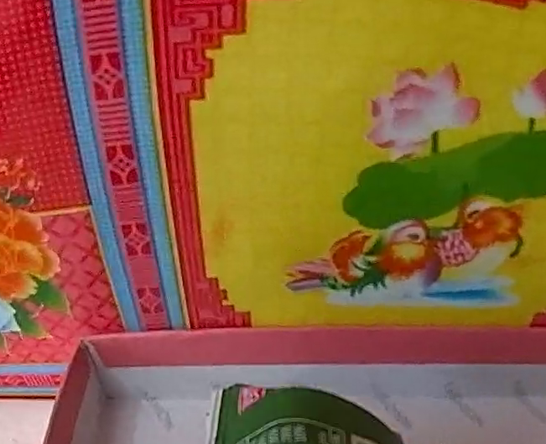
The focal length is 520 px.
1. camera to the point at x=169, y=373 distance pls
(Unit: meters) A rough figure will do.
The depth is 0.16 meters.
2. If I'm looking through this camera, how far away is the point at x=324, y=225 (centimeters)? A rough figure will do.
It's roughly 13 centimeters from the lens.
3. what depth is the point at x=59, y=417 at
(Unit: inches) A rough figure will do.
Roughly 5 inches.
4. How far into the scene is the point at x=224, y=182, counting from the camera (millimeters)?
120 millimeters, roughly.
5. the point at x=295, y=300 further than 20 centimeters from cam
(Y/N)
N
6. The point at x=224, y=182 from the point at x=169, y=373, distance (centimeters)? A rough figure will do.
About 7 centimeters, straight-line.
